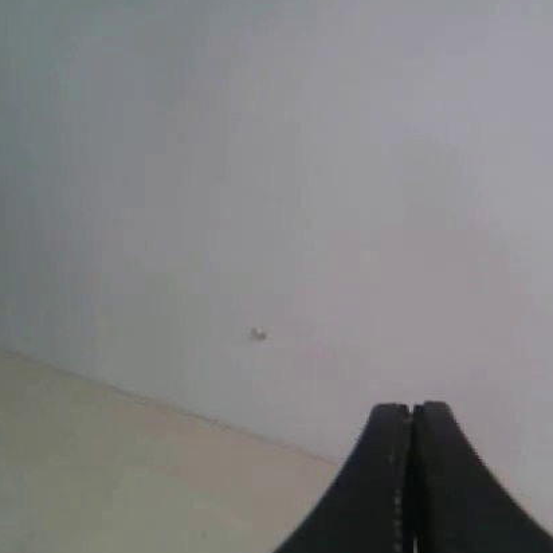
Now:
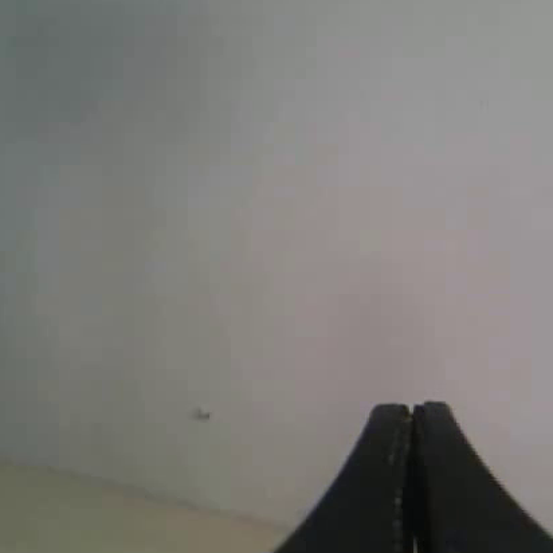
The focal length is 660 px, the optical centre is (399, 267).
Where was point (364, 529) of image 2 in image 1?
on the gripper
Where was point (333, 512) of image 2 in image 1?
on the gripper
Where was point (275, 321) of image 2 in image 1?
[336, 239]
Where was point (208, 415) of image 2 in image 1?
[263, 334]
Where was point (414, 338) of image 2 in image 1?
[498, 268]
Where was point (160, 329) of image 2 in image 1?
[209, 242]
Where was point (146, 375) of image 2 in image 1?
[197, 290]
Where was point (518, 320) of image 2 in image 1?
out of view
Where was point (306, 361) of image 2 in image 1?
[371, 287]
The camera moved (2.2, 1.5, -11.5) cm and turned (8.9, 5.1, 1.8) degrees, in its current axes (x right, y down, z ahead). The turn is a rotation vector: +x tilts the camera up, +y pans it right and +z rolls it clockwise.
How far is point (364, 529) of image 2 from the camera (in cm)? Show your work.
Match in image 1: it moves with the camera, so can't triangulate
Depth ≈ 7.7 cm
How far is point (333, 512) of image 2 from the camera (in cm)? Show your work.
Match in image 1: it moves with the camera, so can't triangulate
Depth ≈ 8.2 cm
